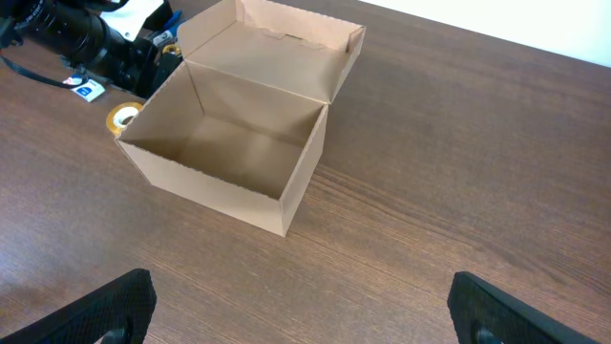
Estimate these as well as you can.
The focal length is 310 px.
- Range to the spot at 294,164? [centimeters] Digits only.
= 42.8
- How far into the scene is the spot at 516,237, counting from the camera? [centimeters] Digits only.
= 38.0
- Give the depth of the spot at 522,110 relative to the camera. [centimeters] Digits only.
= 48.1
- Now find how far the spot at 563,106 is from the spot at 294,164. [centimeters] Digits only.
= 43.8
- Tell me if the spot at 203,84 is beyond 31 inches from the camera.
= Nope.
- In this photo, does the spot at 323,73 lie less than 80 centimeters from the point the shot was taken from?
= Yep.
